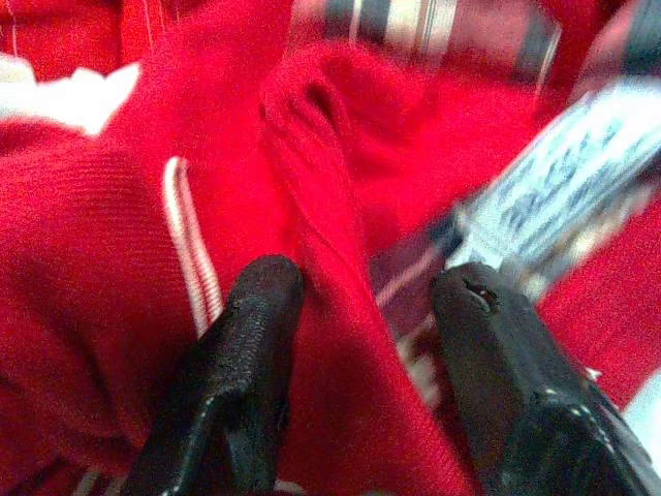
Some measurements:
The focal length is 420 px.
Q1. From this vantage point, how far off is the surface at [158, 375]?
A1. 6.8 cm

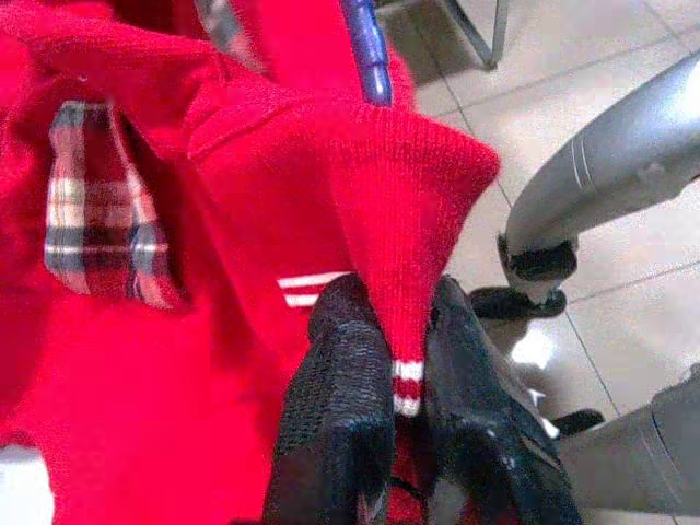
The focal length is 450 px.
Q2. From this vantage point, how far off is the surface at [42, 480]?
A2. 18.0 cm

